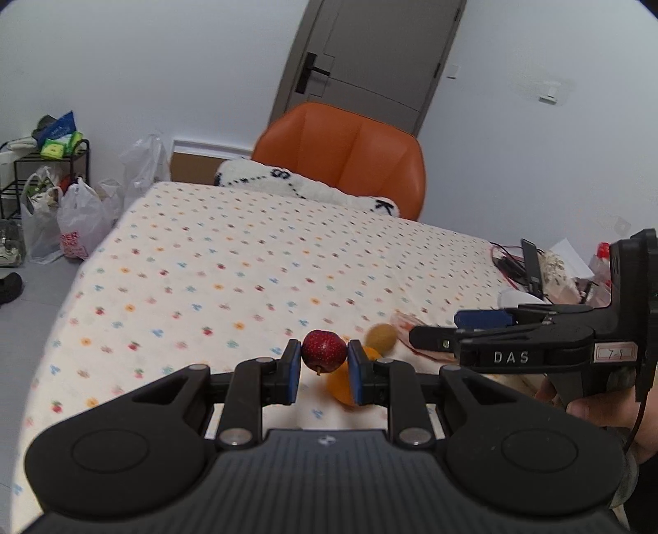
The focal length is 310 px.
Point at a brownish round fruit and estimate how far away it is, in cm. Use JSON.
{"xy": [381, 336], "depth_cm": 24.4}
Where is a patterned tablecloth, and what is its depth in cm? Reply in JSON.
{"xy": [230, 263], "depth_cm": 29.5}
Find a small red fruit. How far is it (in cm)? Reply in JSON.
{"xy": [324, 351], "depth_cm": 14.7}
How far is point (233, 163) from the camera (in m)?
0.738
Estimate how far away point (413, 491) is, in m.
0.043
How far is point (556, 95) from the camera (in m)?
0.820
